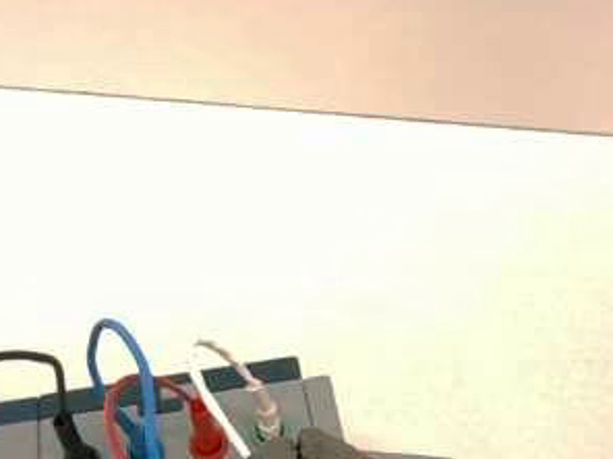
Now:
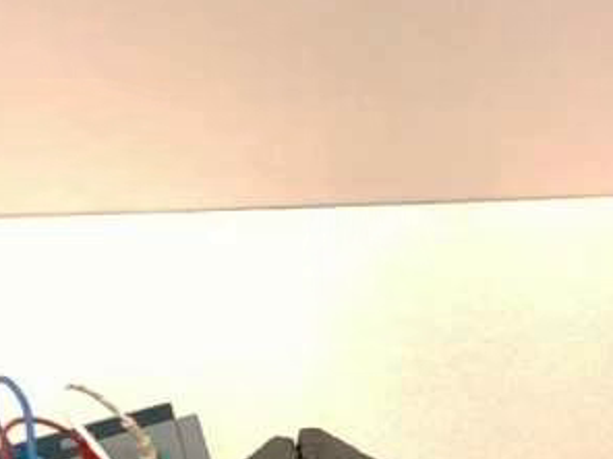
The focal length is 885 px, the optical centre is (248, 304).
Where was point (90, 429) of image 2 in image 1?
[204, 376]
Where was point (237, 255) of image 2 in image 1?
[364, 171]
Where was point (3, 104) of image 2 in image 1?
out of view
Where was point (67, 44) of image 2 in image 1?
out of view
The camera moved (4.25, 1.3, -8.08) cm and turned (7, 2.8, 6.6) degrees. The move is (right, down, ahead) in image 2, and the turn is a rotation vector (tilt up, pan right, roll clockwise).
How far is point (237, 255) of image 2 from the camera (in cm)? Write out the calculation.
Match in image 1: (364, 171)
Lens distortion: small
With the camera's turn undone = (364, 171) rotated by (-7, -2.8, -6.6) degrees = (310, 271)
Shift in x = 310 - 237 = 73 px
Pixels from centre = 310 - 248 = 62 px
Depth = (focal length * move right - pixels from centre * move ahead) / shift = (885 * 4.25 - 62 * (-8.08)) / 73 = (3761.25 - (-500.96)) / 73 = 4262.21 / 73 = 58.4 cm
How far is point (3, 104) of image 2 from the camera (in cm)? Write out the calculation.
Match in image 1: out of view, so can't triangulate
Depth: about 56.1 cm
